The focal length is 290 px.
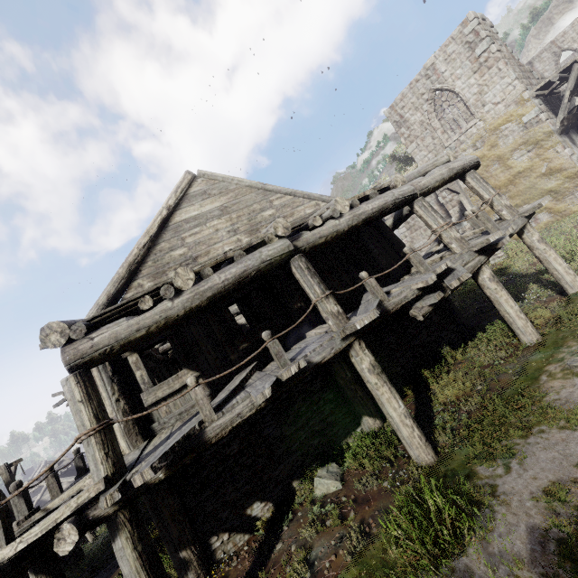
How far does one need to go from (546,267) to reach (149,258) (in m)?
11.2

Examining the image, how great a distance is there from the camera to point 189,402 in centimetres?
675

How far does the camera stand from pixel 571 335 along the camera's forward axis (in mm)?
6230

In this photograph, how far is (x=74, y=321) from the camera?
5336 millimetres

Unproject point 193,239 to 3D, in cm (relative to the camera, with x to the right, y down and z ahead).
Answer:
(-276, -143, 838)

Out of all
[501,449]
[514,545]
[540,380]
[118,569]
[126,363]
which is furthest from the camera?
[118,569]

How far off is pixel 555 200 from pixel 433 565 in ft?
59.6

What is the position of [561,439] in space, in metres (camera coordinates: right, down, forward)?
(3.82, 2.11, 4.06)

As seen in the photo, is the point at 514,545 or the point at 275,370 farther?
the point at 275,370

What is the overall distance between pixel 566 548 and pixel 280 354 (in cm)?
405

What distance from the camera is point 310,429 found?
7121mm

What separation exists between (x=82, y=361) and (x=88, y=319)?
0.77 m

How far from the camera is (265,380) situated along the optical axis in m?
5.16

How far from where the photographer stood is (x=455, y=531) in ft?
12.1

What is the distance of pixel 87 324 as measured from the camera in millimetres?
5062

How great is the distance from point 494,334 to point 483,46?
50.0 feet

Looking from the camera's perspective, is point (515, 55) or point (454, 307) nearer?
point (454, 307)

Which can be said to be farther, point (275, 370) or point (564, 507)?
point (275, 370)

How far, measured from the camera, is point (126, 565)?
3.89 meters

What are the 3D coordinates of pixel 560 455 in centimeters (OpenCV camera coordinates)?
(362, 222, 386)

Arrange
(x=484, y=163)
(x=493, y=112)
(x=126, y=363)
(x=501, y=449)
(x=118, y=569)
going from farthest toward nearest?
1. (x=484, y=163)
2. (x=493, y=112)
3. (x=118, y=569)
4. (x=126, y=363)
5. (x=501, y=449)

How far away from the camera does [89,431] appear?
4309mm

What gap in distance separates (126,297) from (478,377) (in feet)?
29.2
